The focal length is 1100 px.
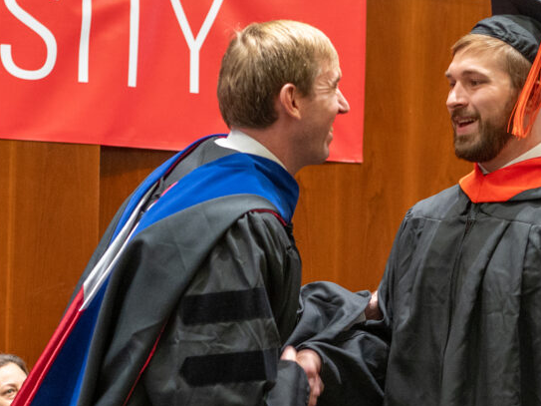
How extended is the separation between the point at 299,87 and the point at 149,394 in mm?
716

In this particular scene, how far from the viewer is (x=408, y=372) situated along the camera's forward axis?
95.4 inches

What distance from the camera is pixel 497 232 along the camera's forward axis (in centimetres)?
235

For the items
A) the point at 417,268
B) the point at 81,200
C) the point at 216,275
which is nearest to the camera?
the point at 216,275

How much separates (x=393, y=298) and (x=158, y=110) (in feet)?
6.67

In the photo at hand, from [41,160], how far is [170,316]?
232cm

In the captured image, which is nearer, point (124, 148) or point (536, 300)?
point (536, 300)

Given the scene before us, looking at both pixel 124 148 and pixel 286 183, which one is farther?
pixel 124 148

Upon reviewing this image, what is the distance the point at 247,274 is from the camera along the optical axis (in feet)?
6.82

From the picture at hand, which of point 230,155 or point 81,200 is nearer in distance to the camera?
point 230,155

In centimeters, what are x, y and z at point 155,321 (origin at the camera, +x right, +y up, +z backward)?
(-21, -22, -206)

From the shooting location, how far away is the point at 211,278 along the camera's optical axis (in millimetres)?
2071

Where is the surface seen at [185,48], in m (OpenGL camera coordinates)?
(-0.33, 0.61, -4.44)

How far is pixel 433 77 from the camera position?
15.6 feet

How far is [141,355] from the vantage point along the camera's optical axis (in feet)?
6.76

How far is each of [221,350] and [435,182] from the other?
282 cm

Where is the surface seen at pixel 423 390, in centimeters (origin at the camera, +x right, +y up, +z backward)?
(34, -41, -238)

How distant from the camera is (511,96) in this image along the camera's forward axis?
2.45m

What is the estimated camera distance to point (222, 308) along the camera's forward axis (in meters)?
2.06

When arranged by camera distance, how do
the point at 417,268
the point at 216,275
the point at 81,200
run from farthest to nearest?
the point at 81,200 → the point at 417,268 → the point at 216,275

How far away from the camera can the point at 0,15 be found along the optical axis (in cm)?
426

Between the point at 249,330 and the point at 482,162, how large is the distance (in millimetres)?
753

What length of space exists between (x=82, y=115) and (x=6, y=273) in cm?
66
